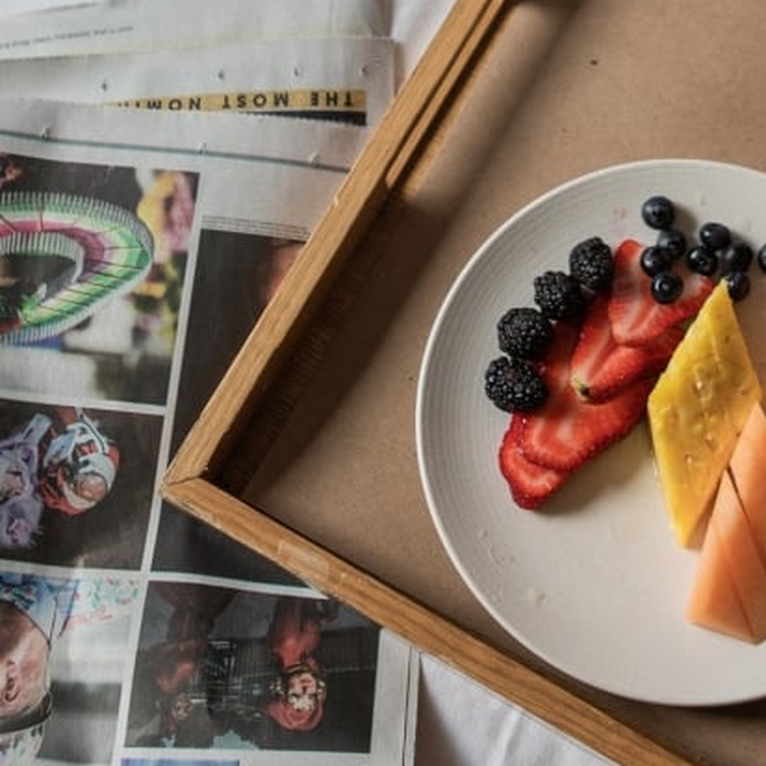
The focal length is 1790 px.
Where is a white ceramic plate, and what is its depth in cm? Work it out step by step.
Location: (614, 503)
Edges: (611, 169), (707, 703)
Span in the image = sqrt((707 - 611)**2 + (703 - 169)**2) = 543 px
Physical span ~ 24.2 cm
Depth = focal length * physical span / span in the image = 1790 * 24.2 / 543 = 79.8 cm
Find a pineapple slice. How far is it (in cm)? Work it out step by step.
Location: (702, 412)
Edges: (677, 540), (726, 284)
Span in the image = sqrt((726 - 677)**2 + (540 - 284)**2) = 261 px
Physical span ~ 11.6 cm
Depth = focal length * physical span / span in the image = 1790 * 11.6 / 261 = 79.6 cm
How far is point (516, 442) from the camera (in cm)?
79.9
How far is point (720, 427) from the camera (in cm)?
79.9
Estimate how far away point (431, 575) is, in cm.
81.4
